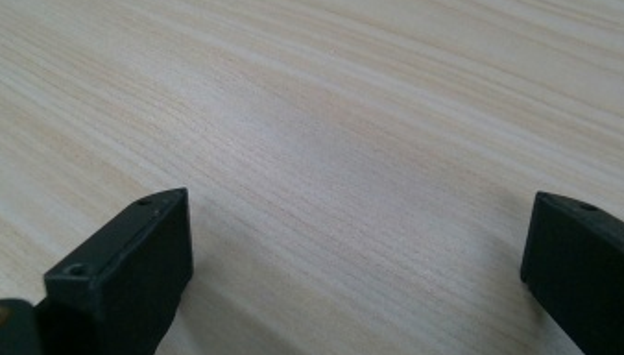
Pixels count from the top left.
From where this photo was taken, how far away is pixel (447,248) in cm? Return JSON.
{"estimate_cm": 10.8}
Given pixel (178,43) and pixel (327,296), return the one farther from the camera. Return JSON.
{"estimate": "pixel (178,43)"}
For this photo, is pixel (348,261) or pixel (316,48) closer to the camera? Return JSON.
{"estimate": "pixel (348,261)"}
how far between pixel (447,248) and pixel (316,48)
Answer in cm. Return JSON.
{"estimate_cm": 8.0}
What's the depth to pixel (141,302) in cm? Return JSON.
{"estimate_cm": 6.4}
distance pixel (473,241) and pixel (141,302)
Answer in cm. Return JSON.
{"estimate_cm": 8.4}
